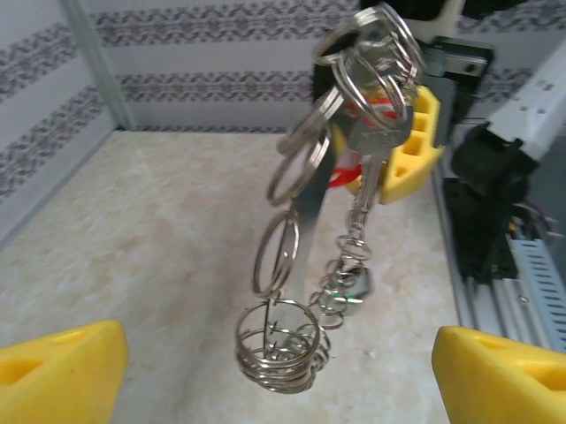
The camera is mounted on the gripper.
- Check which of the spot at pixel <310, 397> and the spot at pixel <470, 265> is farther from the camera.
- The spot at pixel <470, 265>
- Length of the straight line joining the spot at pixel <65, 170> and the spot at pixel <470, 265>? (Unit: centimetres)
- 78.0 centimeters
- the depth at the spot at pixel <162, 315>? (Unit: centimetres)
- 45.9 centimeters
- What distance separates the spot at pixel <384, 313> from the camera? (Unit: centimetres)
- 43.1 centimeters
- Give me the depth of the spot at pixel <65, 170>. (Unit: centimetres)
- 73.9 centimeters
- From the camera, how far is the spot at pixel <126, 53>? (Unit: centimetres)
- 78.0 centimeters
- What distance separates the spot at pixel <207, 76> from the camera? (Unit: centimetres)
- 78.1 centimeters
